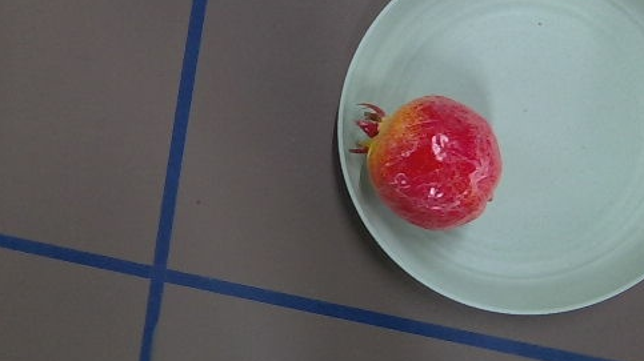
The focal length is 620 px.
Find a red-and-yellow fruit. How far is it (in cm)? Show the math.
Pixel: (432, 151)
Edges: (368, 170), (499, 154)
Size in pixels = √((499 − 368)² + (170 − 154)²) = 132 px
True size ≈ 7.5 cm
Distance = focal length × true size / size in pixels = 620 × 7.5 / 132 = 35.2 cm
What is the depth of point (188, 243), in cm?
43.8
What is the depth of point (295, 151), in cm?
42.3
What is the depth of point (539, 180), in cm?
40.2
